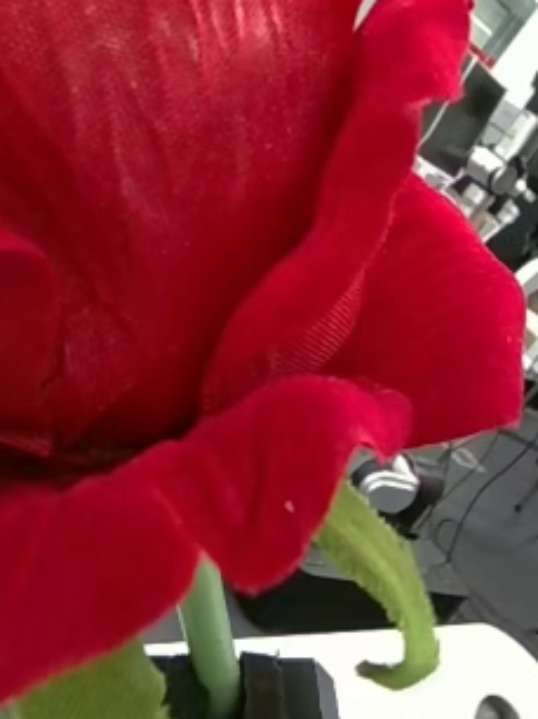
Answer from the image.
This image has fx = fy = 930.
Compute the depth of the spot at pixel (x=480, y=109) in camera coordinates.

Somewhere near 3.41 m.

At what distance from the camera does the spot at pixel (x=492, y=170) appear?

Estimated at 2.37 m.

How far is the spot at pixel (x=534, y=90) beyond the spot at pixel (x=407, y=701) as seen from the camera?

I'd say 1.53 m.

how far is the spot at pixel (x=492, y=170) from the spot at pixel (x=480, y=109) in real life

Around 1.16 m, point to point.

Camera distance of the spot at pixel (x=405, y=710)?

Somewhere near 0.76 m.

